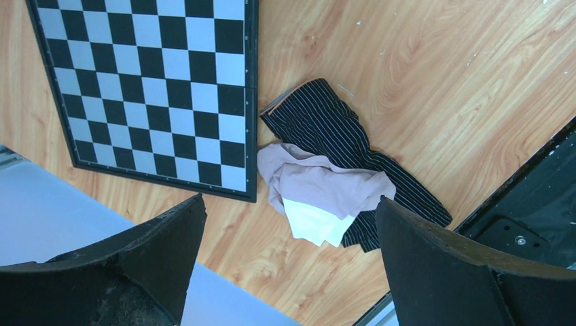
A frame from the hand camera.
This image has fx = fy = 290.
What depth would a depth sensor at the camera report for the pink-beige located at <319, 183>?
36.9cm
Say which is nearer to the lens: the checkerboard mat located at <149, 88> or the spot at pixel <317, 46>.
The spot at pixel <317, 46>
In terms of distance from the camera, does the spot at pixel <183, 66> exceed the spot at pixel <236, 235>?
No
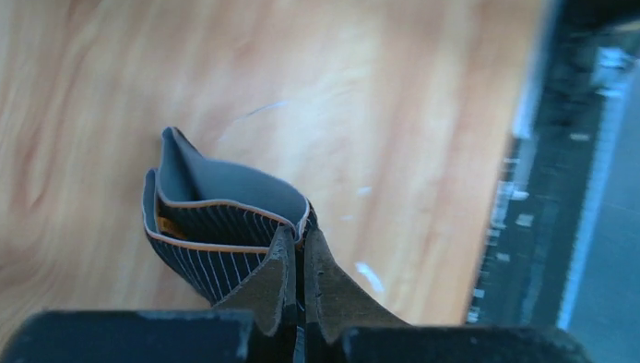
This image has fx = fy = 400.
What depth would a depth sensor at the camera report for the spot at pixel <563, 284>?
41.7cm
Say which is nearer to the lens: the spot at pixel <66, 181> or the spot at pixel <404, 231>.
The spot at pixel <66, 181>
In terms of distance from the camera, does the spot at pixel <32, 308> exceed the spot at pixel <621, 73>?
No
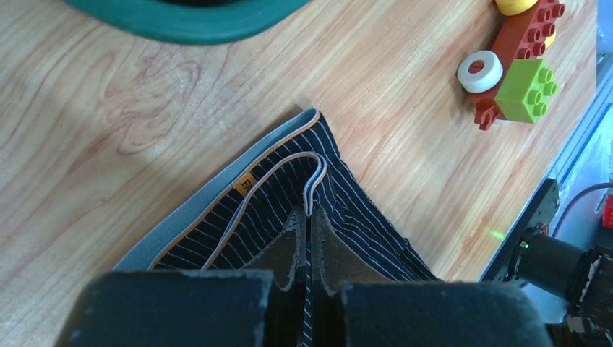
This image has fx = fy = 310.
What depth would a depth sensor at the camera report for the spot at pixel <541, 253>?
35.8cm
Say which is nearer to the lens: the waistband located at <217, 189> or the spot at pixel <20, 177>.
The spot at pixel <20, 177>
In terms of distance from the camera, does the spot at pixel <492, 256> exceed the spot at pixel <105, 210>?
Yes
